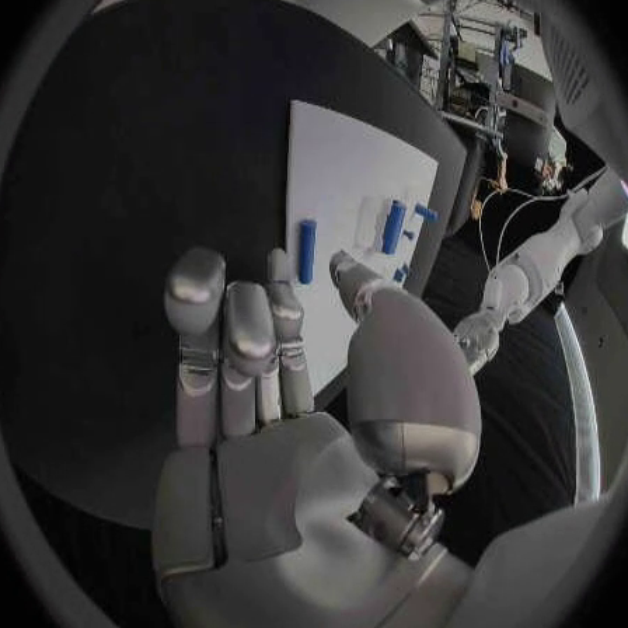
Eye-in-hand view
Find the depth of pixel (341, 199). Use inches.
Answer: Close to 7 in.
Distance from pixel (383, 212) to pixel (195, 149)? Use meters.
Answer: 0.22 m
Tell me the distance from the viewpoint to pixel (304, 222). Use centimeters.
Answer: I'd estimate 16 cm.
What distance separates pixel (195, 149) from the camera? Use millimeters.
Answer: Approximately 87 mm.
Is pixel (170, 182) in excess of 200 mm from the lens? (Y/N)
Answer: N
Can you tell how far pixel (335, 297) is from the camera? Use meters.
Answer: About 0.27 m from the camera.
